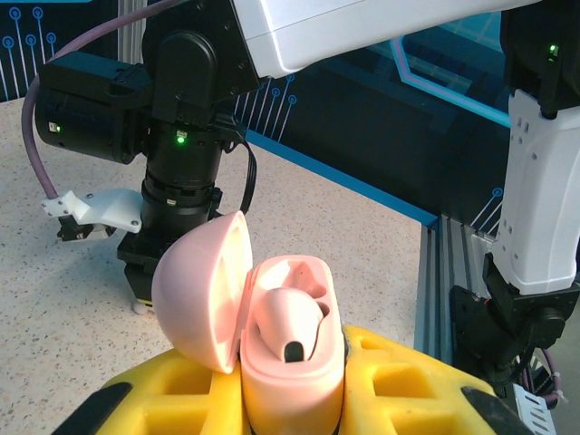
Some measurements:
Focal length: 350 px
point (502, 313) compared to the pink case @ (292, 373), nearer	The pink case @ (292, 373).
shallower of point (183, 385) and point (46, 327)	Point (183, 385).
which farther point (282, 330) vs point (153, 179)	Point (153, 179).
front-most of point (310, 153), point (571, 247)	Point (571, 247).
